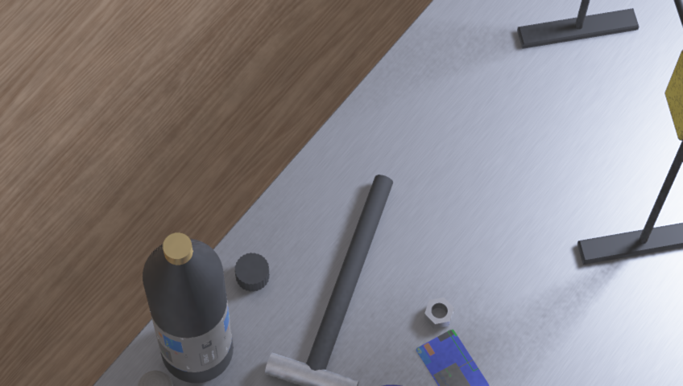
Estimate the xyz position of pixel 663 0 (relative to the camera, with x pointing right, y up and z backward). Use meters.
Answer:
(0.435, 0.261, -2.204)

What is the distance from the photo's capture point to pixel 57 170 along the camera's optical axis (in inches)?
113.83

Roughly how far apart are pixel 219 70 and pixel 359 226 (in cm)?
102.3

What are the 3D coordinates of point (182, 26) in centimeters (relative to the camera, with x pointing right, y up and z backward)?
(-29.5, 30.9, -302.3)

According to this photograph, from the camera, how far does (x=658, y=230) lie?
204.2cm

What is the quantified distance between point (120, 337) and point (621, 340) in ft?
3.447

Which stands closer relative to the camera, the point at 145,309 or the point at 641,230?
the point at 641,230

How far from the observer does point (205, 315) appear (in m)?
1.778

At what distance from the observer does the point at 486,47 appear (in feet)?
7.114

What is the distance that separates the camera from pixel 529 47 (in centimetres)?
216.5

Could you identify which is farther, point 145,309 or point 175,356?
point 145,309

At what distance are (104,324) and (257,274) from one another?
2.741ft

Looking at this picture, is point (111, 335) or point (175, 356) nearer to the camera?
point (175, 356)

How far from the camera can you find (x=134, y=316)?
277.3 centimetres

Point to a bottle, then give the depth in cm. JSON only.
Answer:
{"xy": [189, 308], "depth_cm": 174.8}

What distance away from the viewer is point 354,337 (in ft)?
6.522

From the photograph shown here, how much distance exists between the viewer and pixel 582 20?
7.047ft

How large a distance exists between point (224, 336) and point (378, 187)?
0.301 metres
